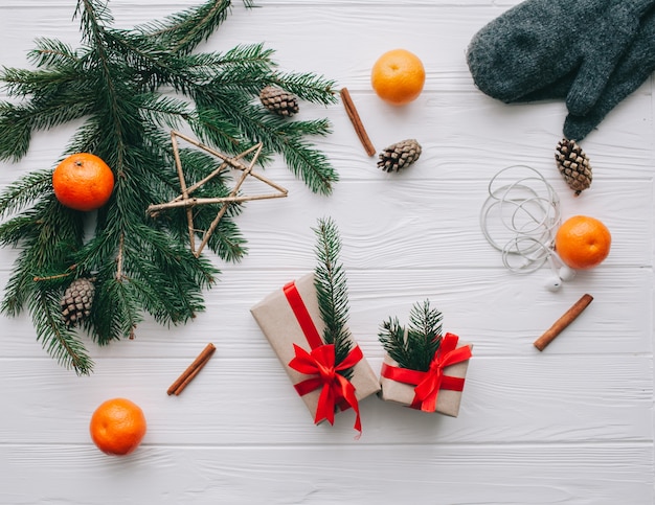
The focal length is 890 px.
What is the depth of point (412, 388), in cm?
86.7
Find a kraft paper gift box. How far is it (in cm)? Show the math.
Pixel: (295, 336)
Endpoints: (268, 295), (358, 418)
Apparent span = √((358 - 268)² + (418 - 295)²) = 152 px
Real span ≈ 15.0 cm
Distance = focal length · real span / apparent span = 890 · 15.0 / 152 = 87.8 cm
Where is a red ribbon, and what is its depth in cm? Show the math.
Pixel: (321, 365)
Endpoints: (288, 283), (360, 432)
Apparent span = √((360 - 288)² + (432 - 283)²) = 165 px
Real span ≈ 16.0 cm
Distance = focal length · real span / apparent span = 890 · 16.0 / 165 = 86.3 cm
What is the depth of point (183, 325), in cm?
90.3
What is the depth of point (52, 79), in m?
0.873
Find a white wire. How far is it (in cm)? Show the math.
Pixel: (521, 219)
Endpoints: (518, 165), (525, 272)
Apparent span = √((525 - 518)² + (272 - 165)²) = 107 px
Real span ≈ 11.0 cm
Distance = focal length · real span / apparent span = 890 · 11.0 / 107 = 91.5 cm
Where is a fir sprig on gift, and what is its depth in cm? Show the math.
Pixel: (333, 290)
Endpoints: (322, 219), (343, 375)
Apparent span = √((343 - 322)² + (375 - 219)²) = 157 px
Real span ≈ 15.5 cm
Distance = focal length · real span / apparent span = 890 · 15.5 / 157 = 87.9 cm
